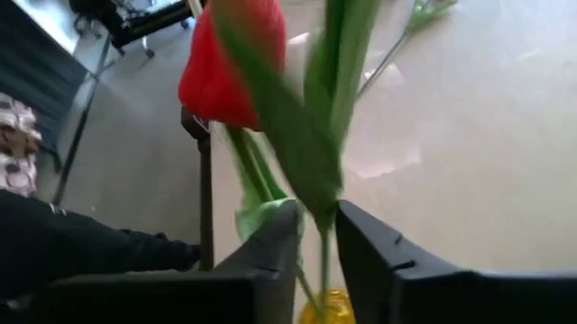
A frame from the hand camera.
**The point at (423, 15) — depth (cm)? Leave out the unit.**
49.8

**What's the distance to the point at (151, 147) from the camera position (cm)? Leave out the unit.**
186.0

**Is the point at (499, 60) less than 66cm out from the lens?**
Yes.

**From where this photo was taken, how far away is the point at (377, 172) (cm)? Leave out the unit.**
38.2

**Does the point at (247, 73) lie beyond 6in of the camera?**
No.

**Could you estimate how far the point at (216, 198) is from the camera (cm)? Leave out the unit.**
43.2

